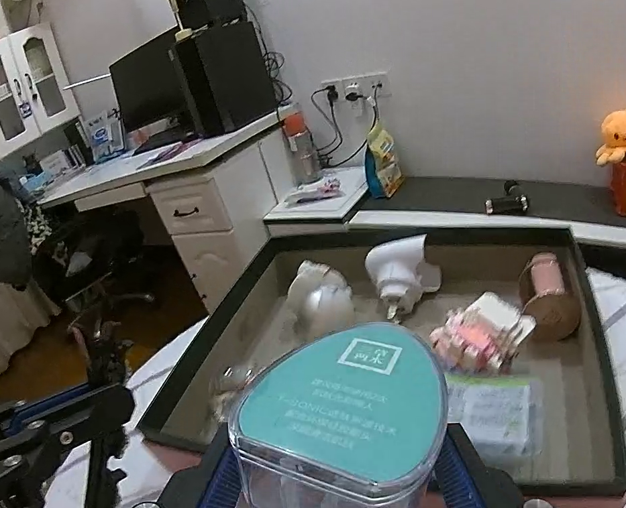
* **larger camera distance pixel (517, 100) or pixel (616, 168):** Pixel (517, 100).
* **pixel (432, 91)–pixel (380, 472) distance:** 1374mm.
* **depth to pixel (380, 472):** 77mm.
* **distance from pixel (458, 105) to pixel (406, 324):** 1143mm.
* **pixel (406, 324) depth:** 324mm.
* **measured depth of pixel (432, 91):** 1260mm.
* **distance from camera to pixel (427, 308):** 336mm.
